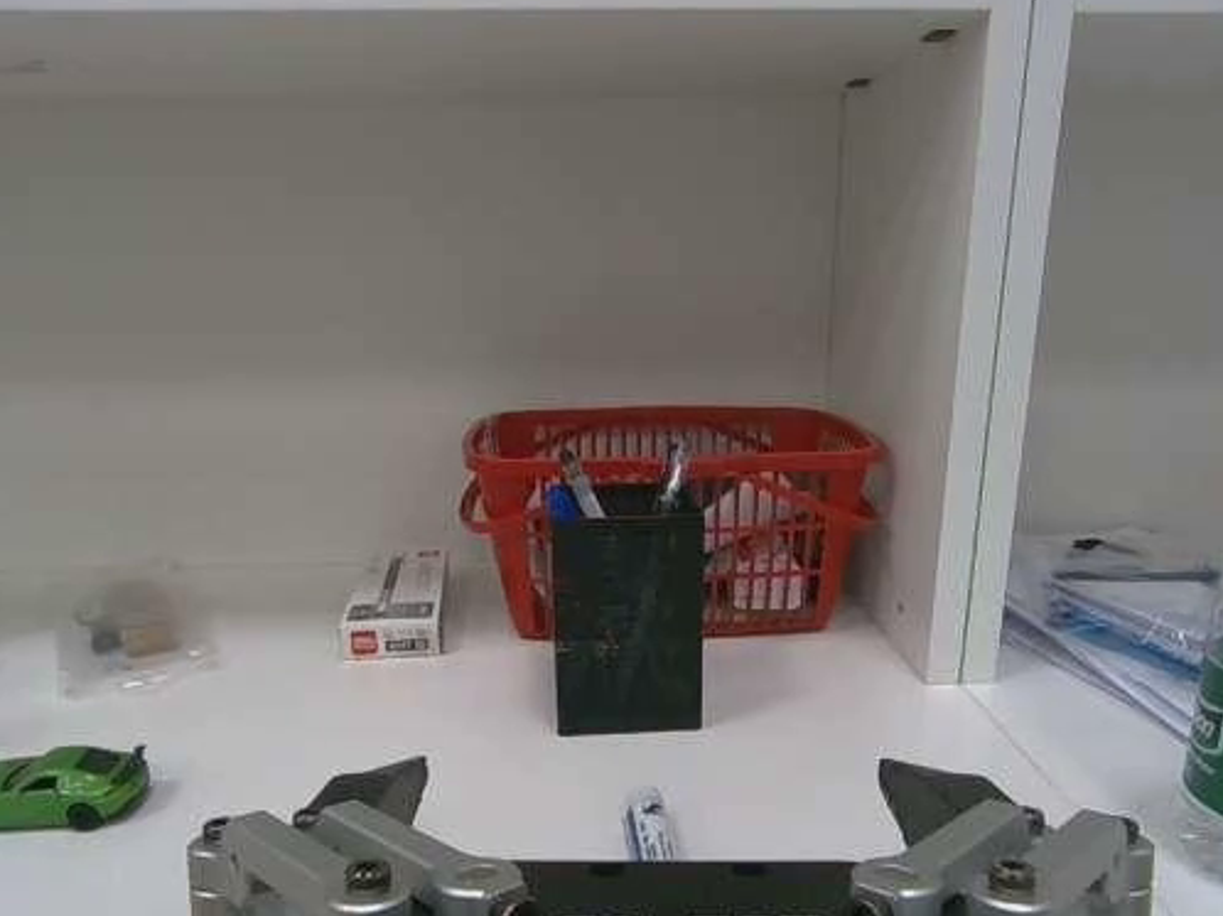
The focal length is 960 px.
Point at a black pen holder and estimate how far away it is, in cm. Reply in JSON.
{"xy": [632, 563], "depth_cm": 44.7}
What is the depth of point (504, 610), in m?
0.639
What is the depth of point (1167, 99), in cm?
65.3
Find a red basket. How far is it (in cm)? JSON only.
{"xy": [774, 470], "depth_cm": 54.2}
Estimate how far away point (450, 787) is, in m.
0.430
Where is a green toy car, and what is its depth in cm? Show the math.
Position in the image: (82, 789)
Opposite edges: (39, 758), (41, 827)
Apparent span = √((41 − 39)² + (827 − 758)²) = 69 px
Physical span ≈ 2.8 cm
Distance = focal length × physical span / apparent span = 960 × 2.8 / 69 = 39.0 cm
